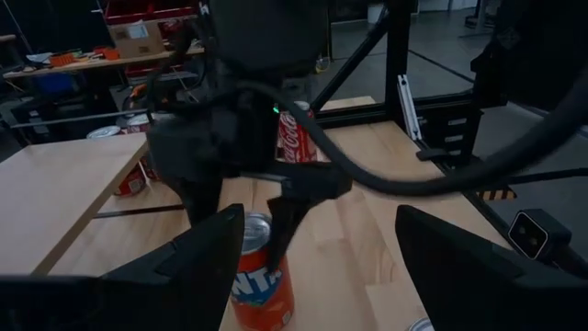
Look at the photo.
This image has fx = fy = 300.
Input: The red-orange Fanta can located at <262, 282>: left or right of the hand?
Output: Left
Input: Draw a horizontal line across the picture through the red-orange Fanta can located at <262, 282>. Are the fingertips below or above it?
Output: Above
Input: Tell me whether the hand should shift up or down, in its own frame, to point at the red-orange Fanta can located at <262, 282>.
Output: Down
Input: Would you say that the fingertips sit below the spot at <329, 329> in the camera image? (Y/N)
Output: N
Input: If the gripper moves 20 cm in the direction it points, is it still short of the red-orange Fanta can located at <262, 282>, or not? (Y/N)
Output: N
